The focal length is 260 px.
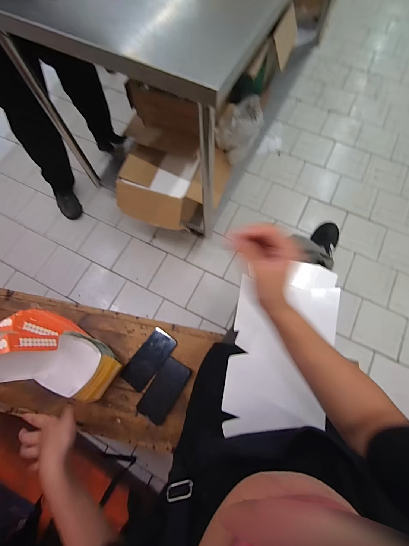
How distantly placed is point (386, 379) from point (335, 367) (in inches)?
38.60

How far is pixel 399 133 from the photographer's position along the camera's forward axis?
150.1 centimetres

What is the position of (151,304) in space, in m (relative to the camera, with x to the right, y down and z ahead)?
(-0.248, 0.146, 1.210)

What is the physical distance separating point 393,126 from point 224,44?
4.044 ft

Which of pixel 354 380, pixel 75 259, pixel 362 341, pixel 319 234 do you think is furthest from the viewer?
pixel 75 259

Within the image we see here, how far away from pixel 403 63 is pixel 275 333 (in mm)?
2331

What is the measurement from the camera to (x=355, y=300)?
1.177 meters

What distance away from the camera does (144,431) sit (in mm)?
640

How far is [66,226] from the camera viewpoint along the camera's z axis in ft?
4.418

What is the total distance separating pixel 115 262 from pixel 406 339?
53.94 inches

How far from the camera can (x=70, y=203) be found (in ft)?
4.474

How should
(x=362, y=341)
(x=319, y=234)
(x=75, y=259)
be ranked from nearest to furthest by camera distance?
(x=319, y=234)
(x=362, y=341)
(x=75, y=259)

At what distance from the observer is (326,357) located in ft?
1.075

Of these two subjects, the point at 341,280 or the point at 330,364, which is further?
the point at 341,280

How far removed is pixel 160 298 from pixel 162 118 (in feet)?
2.526

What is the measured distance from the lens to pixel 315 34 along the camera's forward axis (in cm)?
151.8

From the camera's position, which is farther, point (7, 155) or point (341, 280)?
point (7, 155)

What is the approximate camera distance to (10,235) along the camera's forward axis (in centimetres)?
134.6

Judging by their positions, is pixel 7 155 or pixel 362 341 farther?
pixel 7 155

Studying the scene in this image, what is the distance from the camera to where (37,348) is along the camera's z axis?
526mm

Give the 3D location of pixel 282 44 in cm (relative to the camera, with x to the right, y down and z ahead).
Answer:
(38.7, -112.6, 127.6)

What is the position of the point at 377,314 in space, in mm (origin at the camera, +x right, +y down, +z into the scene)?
(772, 186, 1156)

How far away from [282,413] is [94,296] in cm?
102.2
